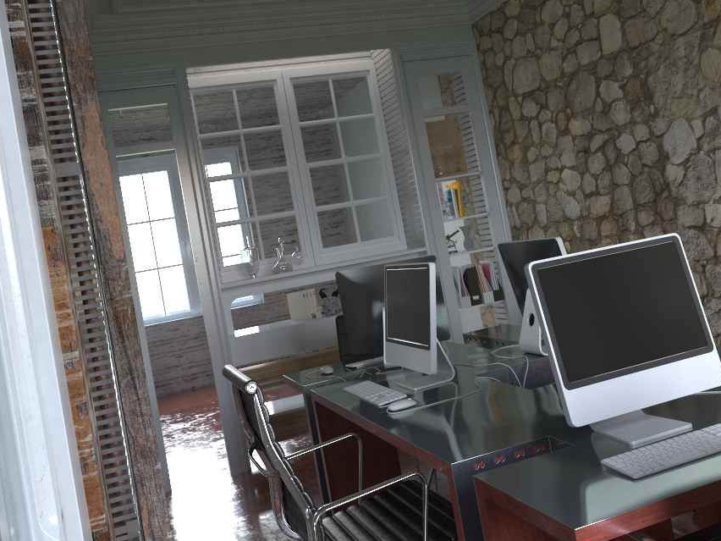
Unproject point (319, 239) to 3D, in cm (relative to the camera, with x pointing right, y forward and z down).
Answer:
(-30, 546, -23)

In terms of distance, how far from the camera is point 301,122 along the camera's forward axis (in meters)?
5.45

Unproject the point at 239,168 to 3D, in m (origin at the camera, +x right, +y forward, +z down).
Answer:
(-0.87, 5.30, -0.73)

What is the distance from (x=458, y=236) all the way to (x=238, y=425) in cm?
259

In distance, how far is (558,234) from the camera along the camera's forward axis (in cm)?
500

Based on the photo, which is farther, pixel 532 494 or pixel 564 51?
pixel 564 51

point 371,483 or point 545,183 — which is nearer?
point 371,483

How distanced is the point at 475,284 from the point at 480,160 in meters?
0.92

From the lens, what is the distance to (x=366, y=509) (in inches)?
102

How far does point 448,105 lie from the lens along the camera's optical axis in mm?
6114

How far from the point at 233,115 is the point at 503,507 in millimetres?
4091

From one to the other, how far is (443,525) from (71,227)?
174cm

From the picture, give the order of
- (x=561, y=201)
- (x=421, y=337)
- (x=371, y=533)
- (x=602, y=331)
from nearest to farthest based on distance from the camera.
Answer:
(x=602, y=331), (x=371, y=533), (x=421, y=337), (x=561, y=201)

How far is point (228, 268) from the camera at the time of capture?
5.24 meters

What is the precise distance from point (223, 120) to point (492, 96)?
1.97 m

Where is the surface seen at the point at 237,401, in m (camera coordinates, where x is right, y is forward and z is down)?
(-0.40, 2.45, 0.42)

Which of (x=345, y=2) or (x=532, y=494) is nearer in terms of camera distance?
(x=532, y=494)

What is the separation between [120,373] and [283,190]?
3564 mm

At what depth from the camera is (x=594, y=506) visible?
1.57 m

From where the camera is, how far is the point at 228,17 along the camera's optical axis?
4.84m

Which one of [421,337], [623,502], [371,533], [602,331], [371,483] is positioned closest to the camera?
[623,502]

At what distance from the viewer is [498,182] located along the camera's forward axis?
5541 millimetres

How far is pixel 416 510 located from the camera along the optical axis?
2441 mm
